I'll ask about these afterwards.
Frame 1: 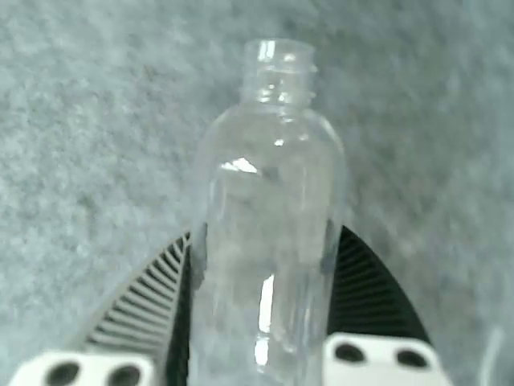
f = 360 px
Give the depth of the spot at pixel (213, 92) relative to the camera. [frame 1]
Approx. 12.4 cm
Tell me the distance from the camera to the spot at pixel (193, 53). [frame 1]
Approx. 12.1 cm
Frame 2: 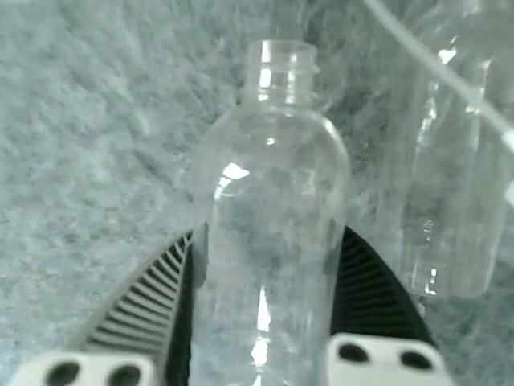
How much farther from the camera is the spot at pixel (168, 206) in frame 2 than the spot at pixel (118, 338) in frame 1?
6.7 cm
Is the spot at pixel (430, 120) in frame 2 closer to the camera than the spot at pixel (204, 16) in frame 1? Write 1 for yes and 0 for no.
0
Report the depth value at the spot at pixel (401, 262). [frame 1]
Approx. 14.2 cm
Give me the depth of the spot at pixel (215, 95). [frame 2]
Approx. 14.3 cm
